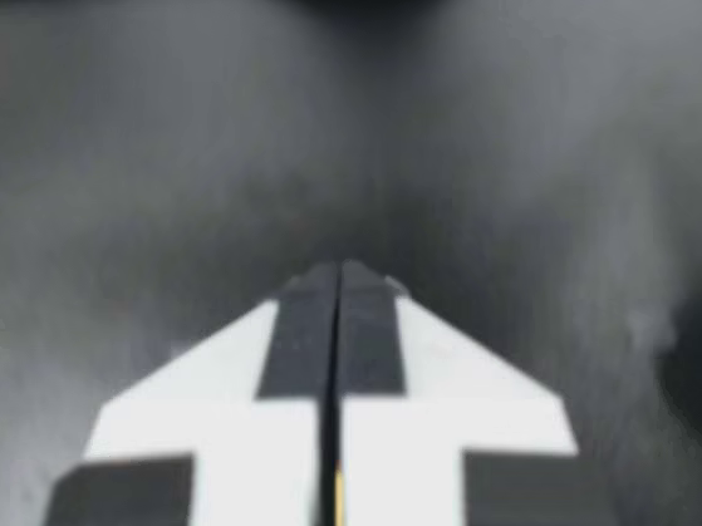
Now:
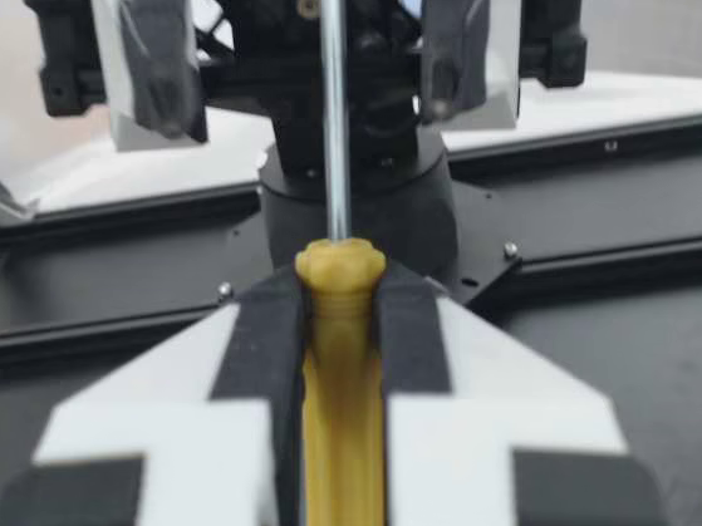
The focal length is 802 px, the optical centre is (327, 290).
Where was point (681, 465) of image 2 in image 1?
[644, 47]
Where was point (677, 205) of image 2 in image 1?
out of view
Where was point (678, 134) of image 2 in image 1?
out of view
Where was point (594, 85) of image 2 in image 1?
out of view
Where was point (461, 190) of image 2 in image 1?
out of view
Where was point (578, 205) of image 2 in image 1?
out of view
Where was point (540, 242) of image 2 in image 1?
out of view
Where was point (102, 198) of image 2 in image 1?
out of view
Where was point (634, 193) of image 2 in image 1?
out of view
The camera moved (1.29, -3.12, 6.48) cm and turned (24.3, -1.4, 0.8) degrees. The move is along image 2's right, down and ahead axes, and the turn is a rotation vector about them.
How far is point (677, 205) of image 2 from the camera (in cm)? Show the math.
In image 1: out of view, so can't triangulate
Estimated depth: about 60.0 cm
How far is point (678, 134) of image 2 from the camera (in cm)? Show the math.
In image 1: out of view, so can't triangulate
Estimated depth: about 67.0 cm
